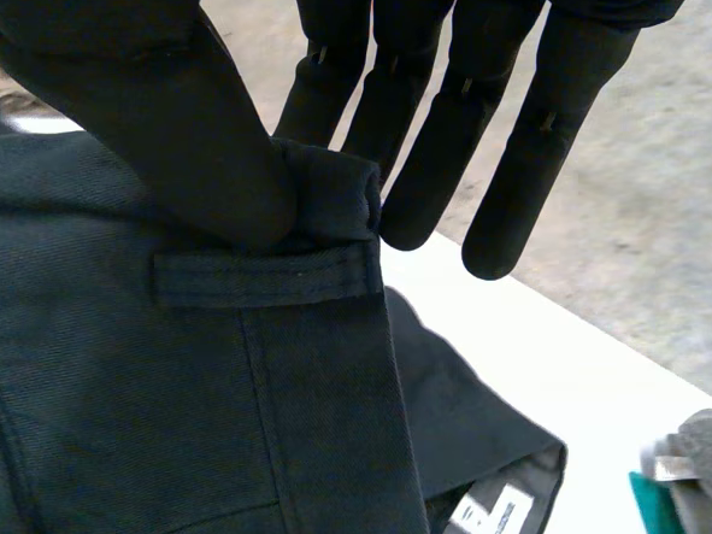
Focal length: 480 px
which nearer the point at (698, 458) vs the point at (683, 318): The point at (698, 458).
lens-to-point at (564, 359) distance: 526 millimeters.
the point at (698, 77) depth: 515 millimeters.
straight-line distance the point at (564, 359) to the point at (683, 318): 197 millimeters.
the point at (651, 47) range from camera: 522 millimeters.
range to the point at (588, 276): 623 millimeters.
the point at (601, 104) range from camera: 555 millimeters.
the point at (698, 458)–the point at (601, 104) distance: 391 millimeters.
